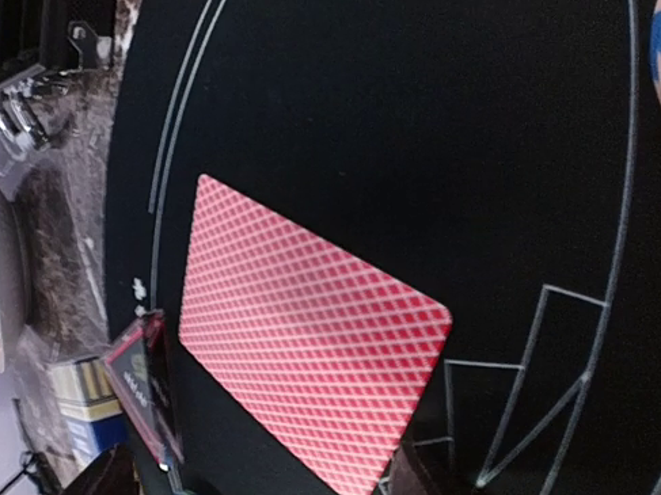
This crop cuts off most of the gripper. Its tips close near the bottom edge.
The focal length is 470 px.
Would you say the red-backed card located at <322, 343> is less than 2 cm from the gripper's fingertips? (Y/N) N
